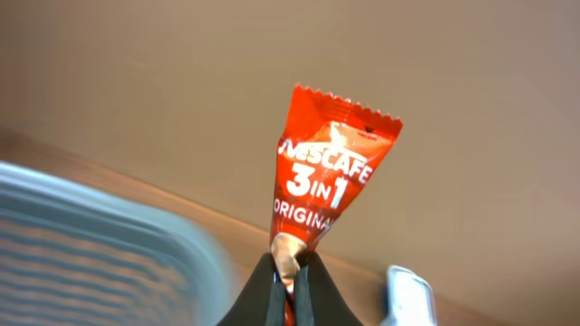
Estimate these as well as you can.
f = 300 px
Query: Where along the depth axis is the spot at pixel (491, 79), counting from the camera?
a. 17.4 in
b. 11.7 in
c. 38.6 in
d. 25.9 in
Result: a.
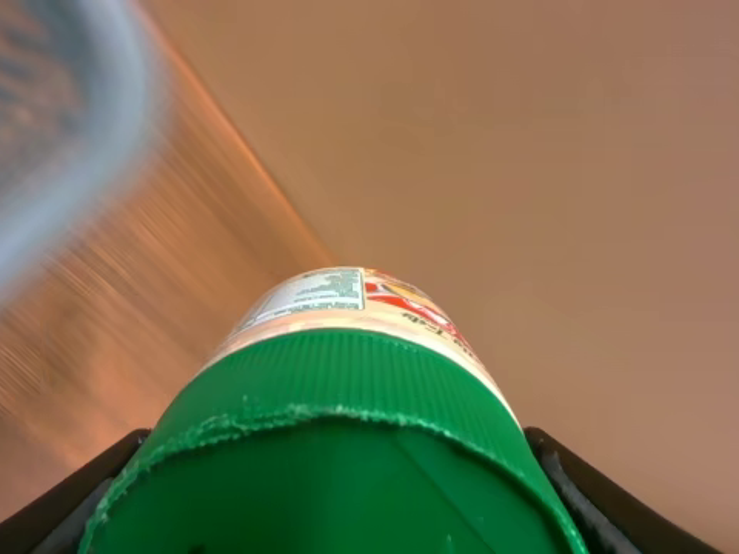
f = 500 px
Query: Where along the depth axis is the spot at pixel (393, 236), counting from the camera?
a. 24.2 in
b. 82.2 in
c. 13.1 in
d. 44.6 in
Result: a.
